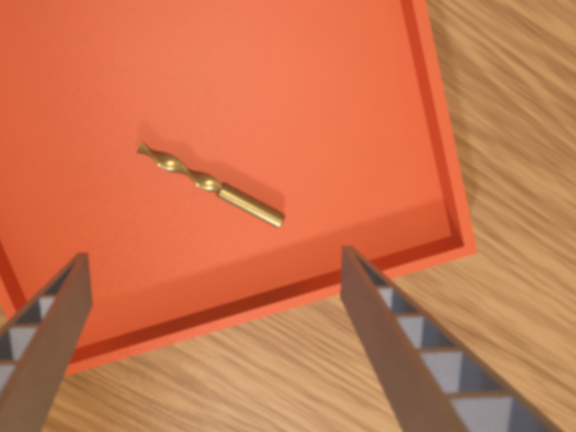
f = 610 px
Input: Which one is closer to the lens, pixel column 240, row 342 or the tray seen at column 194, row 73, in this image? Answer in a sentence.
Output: Checking pixel column 240, row 342 against the tray seen at column 194, row 73, the one with less depth is the tray seen at column 194, row 73.
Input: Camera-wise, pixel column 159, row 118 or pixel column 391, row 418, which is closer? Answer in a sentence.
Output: For pixel column 159, row 118 versus pixel column 391, row 418, closer to the camera is pixel column 159, row 118.
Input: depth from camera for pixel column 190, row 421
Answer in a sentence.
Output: Looking through the camera, pixel column 190, row 421 is about 13.9 inches away.
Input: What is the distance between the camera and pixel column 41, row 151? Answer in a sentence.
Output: The distance between the camera and pixel column 41, row 151 comes out to 11.7 inches.
